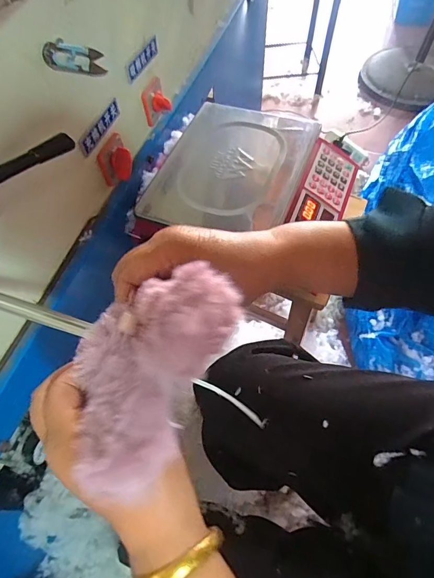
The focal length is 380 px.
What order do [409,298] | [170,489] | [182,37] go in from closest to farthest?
[170,489]
[409,298]
[182,37]

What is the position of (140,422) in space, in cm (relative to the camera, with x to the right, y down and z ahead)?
(-4.0, 7.0, 20.3)

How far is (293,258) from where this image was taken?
0.28 metres

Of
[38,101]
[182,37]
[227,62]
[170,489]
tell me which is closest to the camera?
[170,489]

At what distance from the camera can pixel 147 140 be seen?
0.66 metres

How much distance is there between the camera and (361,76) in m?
1.57

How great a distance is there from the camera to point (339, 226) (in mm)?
299

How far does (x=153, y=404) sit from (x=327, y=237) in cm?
17.3

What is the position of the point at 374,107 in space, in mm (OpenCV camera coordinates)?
(624, -719, 1520)

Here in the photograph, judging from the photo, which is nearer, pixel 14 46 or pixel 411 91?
pixel 14 46

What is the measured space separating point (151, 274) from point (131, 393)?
8.5 centimetres

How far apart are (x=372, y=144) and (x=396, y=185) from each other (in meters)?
0.38

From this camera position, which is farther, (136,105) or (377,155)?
(377,155)

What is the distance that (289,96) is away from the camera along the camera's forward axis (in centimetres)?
160.0

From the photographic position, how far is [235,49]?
4.259ft

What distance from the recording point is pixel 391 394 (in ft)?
1.38

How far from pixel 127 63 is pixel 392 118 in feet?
4.22

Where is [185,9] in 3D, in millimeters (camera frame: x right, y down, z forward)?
(-56, -501, 687)

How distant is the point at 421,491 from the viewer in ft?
0.85

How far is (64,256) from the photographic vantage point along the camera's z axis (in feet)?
1.78

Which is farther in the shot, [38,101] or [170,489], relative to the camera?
[38,101]

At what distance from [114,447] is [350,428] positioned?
0.30 m

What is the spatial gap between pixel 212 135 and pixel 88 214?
0.28 meters
